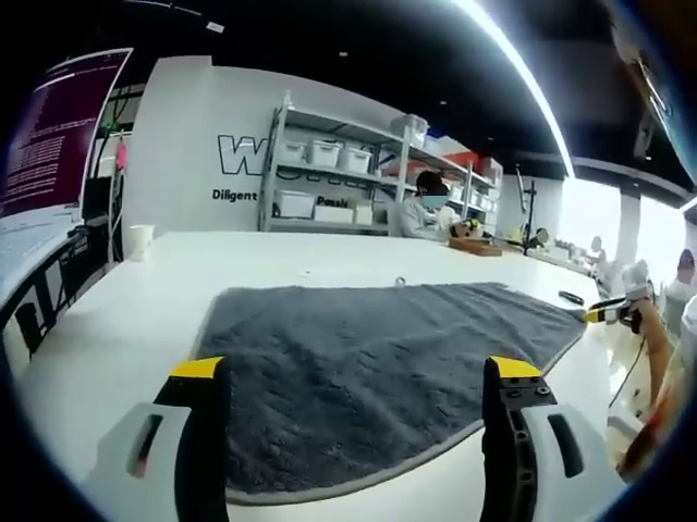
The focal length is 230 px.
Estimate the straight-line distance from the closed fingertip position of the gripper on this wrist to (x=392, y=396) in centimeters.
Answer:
9.5

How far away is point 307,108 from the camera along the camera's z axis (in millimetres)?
2390

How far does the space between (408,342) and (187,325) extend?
28.0 centimetres

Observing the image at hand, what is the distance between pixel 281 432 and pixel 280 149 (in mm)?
2335

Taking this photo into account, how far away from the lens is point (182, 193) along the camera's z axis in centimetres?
191.0

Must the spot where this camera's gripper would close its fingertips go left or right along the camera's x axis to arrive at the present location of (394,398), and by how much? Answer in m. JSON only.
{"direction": "right", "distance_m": 0.039}

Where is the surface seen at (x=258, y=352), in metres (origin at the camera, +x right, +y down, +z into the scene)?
(-0.096, 0.093, 0.208)

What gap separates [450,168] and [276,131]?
2.772 meters

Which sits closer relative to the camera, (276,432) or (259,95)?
(276,432)

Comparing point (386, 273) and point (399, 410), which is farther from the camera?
point (386, 273)

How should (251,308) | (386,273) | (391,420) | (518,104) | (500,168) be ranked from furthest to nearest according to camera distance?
(500,168) > (518,104) > (386,273) > (251,308) > (391,420)

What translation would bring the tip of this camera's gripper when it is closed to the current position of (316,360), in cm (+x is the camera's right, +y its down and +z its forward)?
(-3.4, 4.9, 9.0)

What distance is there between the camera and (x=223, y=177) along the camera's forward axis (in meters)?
2.149

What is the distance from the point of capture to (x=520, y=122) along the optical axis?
2479 mm

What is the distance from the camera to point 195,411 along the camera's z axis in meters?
0.060

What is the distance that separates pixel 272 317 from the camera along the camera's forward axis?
283mm

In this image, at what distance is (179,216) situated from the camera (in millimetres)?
1955

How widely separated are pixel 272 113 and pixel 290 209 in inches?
49.10

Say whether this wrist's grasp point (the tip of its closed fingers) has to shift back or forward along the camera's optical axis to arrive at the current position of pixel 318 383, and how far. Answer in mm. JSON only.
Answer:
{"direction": "forward", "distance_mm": 59}

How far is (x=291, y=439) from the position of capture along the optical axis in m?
0.120

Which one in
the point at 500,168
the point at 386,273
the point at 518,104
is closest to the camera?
the point at 386,273

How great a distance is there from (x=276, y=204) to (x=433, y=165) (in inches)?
104.73

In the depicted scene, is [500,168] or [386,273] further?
[500,168]

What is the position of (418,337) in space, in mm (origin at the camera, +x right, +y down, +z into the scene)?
(86, 100, 281)

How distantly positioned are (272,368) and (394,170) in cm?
332.0

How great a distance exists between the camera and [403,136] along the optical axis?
266.0 centimetres

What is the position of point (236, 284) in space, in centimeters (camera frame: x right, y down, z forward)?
(-20.9, 4.2, 37.7)
